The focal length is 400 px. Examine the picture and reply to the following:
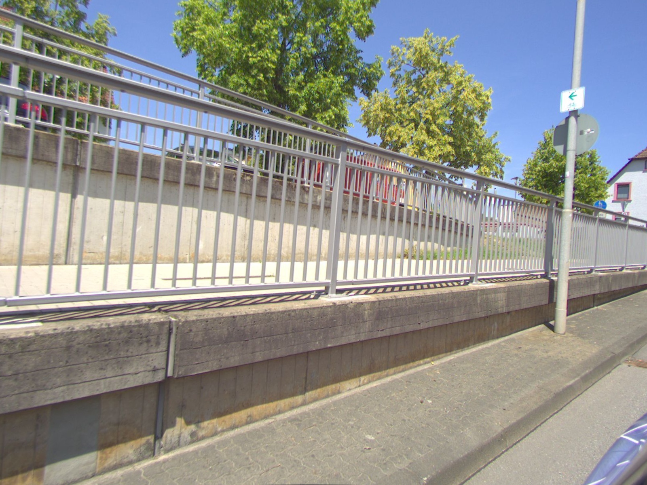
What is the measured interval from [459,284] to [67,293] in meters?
3.89

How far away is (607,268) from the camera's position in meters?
9.87

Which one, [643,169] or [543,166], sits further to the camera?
[643,169]

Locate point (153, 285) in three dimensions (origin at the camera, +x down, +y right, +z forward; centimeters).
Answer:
(38, -158, 368)

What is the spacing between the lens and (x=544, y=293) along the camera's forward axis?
5973mm

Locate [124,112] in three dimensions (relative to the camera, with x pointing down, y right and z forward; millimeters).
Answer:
(-700, -1114, 2201)

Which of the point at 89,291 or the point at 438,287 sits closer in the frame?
the point at 89,291

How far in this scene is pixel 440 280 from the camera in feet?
16.8

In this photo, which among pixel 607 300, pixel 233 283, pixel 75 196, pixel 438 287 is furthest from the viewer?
pixel 607 300

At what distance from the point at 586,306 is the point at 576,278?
1082mm

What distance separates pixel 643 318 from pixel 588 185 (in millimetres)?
23682

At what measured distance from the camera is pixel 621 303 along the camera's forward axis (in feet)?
27.6

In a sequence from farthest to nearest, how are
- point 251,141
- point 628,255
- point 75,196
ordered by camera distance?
point 628,255 → point 75,196 → point 251,141

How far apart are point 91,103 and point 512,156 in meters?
20.2

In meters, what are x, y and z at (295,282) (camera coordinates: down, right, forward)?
(0.42, -0.31, 4.34)

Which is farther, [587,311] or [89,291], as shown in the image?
[587,311]

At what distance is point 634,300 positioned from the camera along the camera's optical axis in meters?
8.90

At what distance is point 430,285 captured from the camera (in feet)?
14.8

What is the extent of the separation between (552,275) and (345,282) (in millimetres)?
3913

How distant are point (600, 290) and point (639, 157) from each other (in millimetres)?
41231

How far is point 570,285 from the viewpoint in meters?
5.78

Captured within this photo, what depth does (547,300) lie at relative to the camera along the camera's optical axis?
6.09 m

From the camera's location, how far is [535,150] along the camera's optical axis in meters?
28.8
